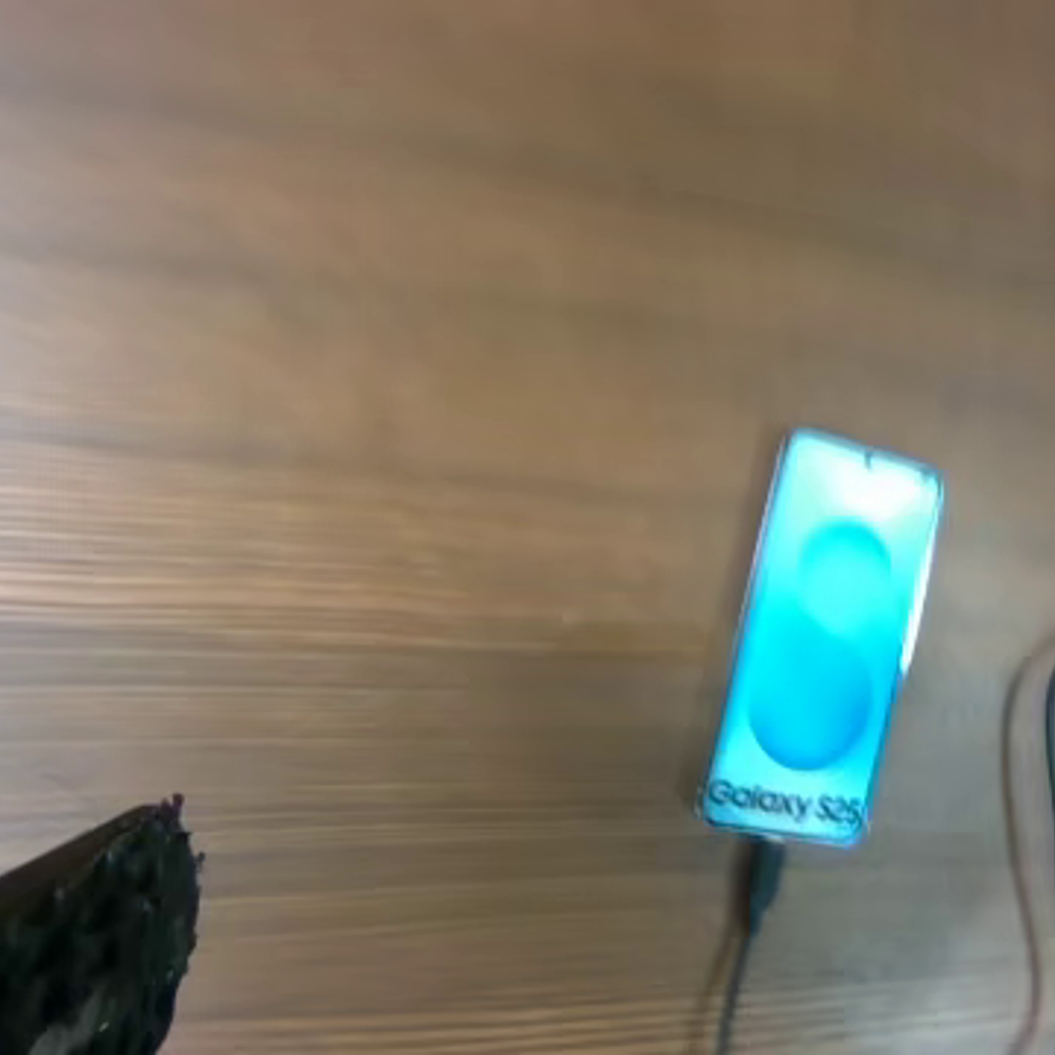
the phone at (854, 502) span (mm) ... 147
